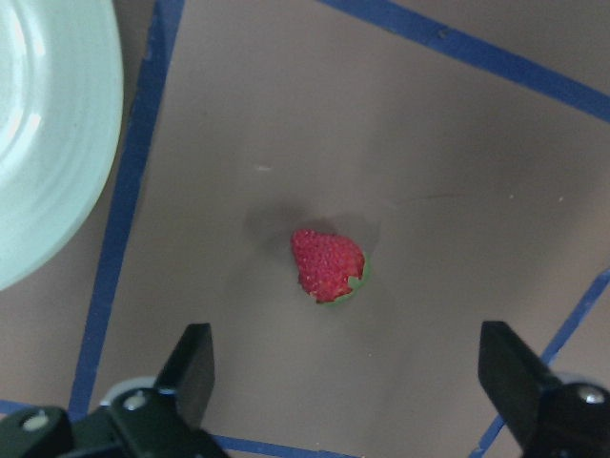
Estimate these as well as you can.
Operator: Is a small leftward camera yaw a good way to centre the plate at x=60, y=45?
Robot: Yes
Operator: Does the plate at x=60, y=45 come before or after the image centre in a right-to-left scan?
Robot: After
